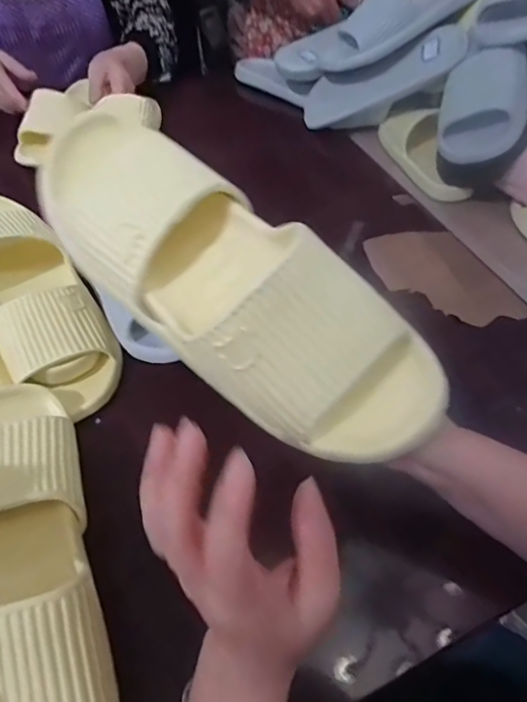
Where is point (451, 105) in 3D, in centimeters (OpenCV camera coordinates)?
(25.1, -32.9, 58.0)

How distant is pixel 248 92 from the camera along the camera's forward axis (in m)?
0.824

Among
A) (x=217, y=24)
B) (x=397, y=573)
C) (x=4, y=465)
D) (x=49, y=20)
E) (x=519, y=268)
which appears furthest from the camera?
(x=217, y=24)

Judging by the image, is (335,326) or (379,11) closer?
(335,326)

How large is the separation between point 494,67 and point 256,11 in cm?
59.7

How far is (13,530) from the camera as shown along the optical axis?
29.2 cm

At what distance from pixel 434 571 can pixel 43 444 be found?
380mm

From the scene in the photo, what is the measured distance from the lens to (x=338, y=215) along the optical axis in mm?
679

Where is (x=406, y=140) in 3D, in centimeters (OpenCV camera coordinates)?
(22.3, -32.9, 67.9)

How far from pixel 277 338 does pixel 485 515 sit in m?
0.206

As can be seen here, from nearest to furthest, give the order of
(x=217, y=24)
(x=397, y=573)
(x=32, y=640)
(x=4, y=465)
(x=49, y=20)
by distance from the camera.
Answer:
(x=32, y=640) → (x=4, y=465) → (x=397, y=573) → (x=49, y=20) → (x=217, y=24)

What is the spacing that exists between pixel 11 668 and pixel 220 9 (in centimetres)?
124.9

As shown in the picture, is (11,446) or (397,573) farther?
(397,573)

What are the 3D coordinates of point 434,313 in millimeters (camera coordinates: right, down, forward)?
(199, -44, 511)

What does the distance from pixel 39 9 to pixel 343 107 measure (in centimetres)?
53.0

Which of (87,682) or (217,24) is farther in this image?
(217,24)

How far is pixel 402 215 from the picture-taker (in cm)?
64.0

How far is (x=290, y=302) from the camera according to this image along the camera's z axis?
0.762ft

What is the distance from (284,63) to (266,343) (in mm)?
725

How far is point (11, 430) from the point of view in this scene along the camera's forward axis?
337 millimetres

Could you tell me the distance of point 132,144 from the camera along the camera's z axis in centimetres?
29.7

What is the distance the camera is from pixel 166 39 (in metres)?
0.779

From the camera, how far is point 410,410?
256 mm
